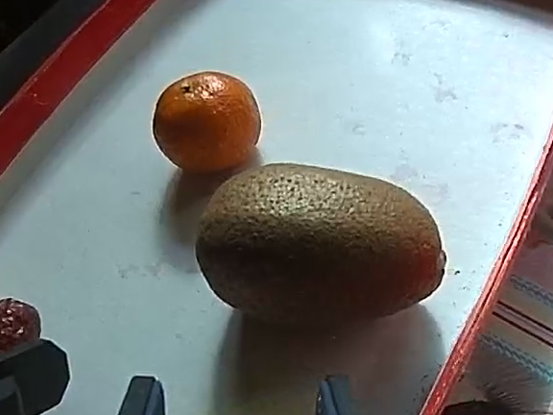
**Width across the kiwi located at column 299, row 244, please. Answer in centimeters.**
Around 3.7 cm, I'd say.

**Which would the camera see as farther away: the kiwi located at column 299, row 244 or the tangerine located at column 207, row 123?**
The tangerine lies farther out.

**What is the longest dimension of the kiwi located at column 299, row 244 in centimeters?**
Approximately 6.0 cm.

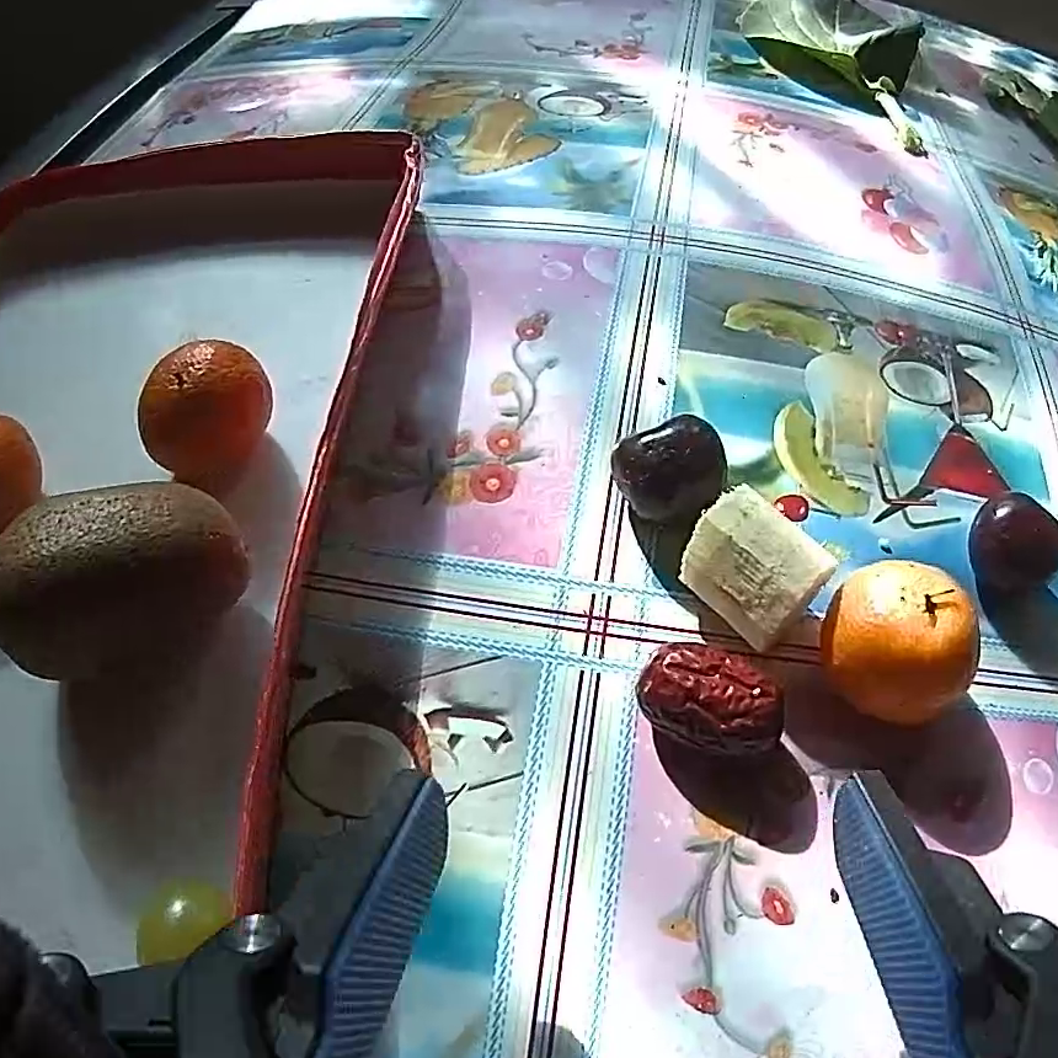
**Which would the camera see as farther away: the orange located at column 897, row 639 or the green grape located at column 187, row 912?**
The orange lies farther out.

